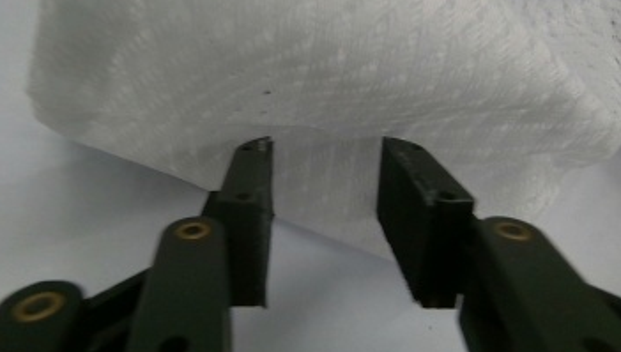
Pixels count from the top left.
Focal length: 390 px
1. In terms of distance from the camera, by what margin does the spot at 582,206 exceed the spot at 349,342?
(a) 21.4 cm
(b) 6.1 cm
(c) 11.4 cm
b
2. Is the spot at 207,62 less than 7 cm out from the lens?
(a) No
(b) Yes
a
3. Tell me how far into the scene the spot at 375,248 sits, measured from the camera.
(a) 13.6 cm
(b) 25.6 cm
a
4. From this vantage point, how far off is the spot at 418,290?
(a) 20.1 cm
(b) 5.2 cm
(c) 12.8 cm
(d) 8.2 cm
d
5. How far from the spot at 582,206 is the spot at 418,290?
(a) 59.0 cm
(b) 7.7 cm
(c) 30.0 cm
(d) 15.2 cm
d
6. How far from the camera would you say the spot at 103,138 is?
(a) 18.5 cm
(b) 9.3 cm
b
